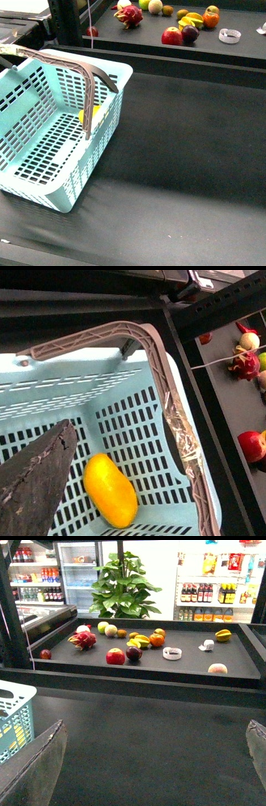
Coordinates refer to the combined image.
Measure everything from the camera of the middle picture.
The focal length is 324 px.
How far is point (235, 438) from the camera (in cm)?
92.6
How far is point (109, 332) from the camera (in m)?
0.283
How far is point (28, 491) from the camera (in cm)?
7.5
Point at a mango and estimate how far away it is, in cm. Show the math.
Position in the image: (109, 489)
Opposite edges: (89, 459), (132, 521)
Span in pixels = √((132 − 89)² + (521 − 459)²) = 75 px
Actual span ≈ 12.1 cm
Distance from the camera = focal length × actual span / span in pixels = 324 × 12.1 / 75 = 52.3 cm
